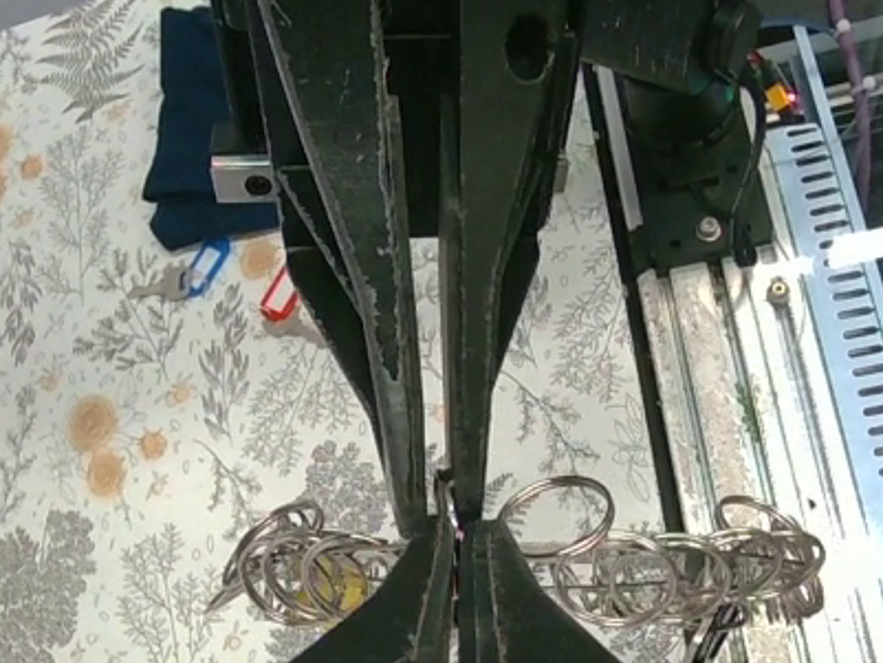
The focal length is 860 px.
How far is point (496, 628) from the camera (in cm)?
9.3
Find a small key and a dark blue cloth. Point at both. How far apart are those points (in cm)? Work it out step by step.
Small key: pixel (172, 285), depth ~ 59.6 cm
Dark blue cloth: pixel (188, 219), depth ~ 59.2 cm
Gap in the image plane ~ 4.7 cm
Depth gap = 59.6 - 59.2 = 0.4 cm
Straight-line distance = sqrt(gap in the image plane**2 + depth gap**2) = sqrt(4.7**2 + 0.4**2) = 4.7 cm
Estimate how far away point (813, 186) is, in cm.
49.4
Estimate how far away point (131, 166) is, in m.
0.638
